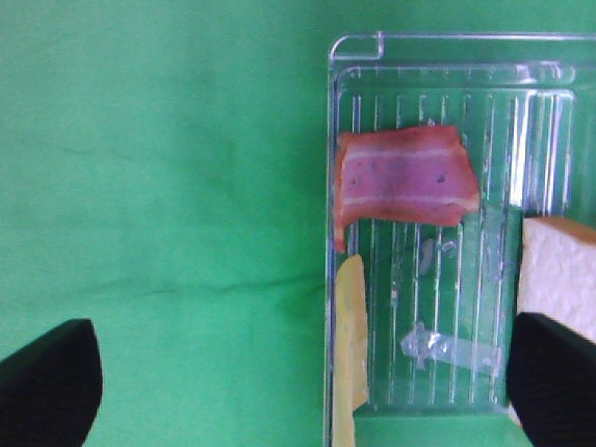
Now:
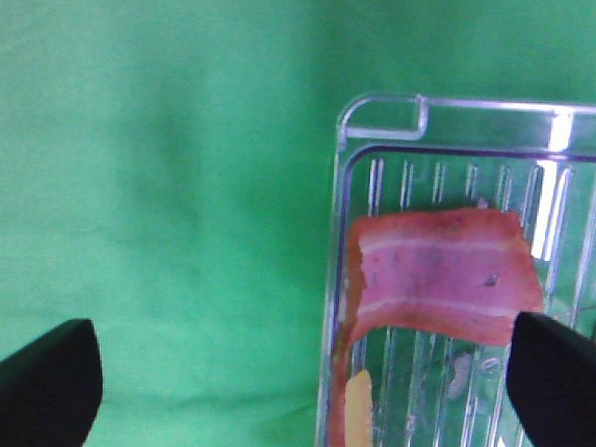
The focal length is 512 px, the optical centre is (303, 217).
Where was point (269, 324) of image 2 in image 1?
[286, 224]
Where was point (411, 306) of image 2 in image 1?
[387, 202]
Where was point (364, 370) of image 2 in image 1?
[357, 254]
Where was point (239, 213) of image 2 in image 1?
[261, 141]
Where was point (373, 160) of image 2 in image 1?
[354, 97]
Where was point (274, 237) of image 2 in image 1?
[287, 158]
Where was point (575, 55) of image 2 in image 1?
[484, 17]
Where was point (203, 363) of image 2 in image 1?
[239, 257]
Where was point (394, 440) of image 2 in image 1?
[383, 311]
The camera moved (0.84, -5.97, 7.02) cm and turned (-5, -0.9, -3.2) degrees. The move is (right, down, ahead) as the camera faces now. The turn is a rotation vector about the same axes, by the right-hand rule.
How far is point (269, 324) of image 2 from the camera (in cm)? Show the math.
Same point in image 1: (286, 224)
Lens distortion: small
Corrected for the turn = (286, 224) rotated by (5, 0.9, 3.2) degrees = (295, 179)
Parallax in y = 179 - 324 = -145 px
Pixels from centre = 179 - 217 = -38 px
Depth = (focal length * move down - pixels from centre * move ahead) / parallax = (512 * (-5.97) - (-38) * 7.02) / (-145) = (-3056.64 - (-266.76)) / (-145) = -2789.88 / (-145) = 19.2 cm
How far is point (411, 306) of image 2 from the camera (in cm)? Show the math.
Same point in image 1: (387, 202)
Lens distortion: small
Corrected for the turn = (387, 202) rotated by (5, 0.9, 3.2) degrees = (398, 162)
Parallax in y = 162 - 306 = -144 px
Pixels from centre = 162 - 217 = -55 px
Depth = (focal length * move down - pixels from centre * move ahead) / parallax = (512 * (-5.97) - (-55) * 7.02) / (-144) = (-3056.64 - (-386.1)) / (-144) = -2670.54 / (-144) = 18.5 cm
